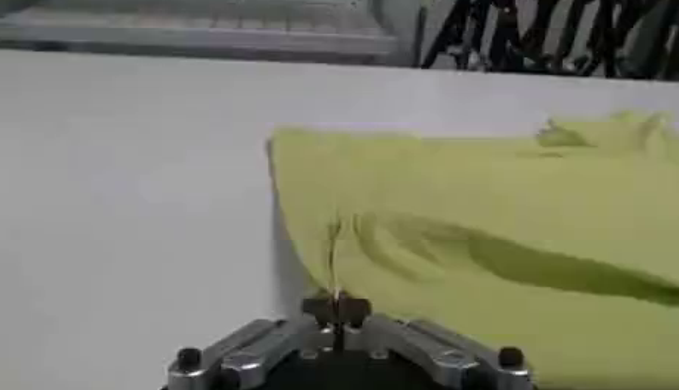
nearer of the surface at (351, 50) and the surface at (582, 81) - The surface at (582, 81).
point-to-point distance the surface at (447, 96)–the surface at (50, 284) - 477 millimetres.
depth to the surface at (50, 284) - 252 millimetres.
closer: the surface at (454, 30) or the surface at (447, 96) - The surface at (447, 96).
